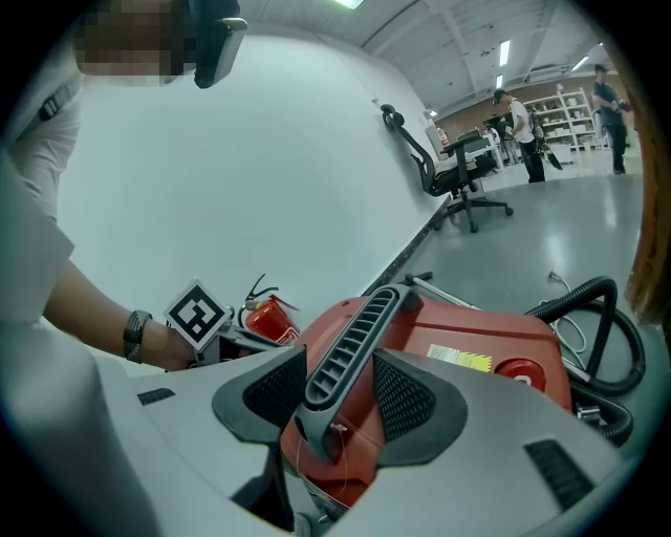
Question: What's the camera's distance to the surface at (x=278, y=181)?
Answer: 0.604 meters

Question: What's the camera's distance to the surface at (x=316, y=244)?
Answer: 0.707 meters

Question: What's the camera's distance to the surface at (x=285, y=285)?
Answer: 0.630 meters

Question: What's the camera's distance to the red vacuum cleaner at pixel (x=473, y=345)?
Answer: 0.090 meters

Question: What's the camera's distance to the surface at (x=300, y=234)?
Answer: 0.665 meters

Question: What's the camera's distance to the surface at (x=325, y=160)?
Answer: 0.728 meters

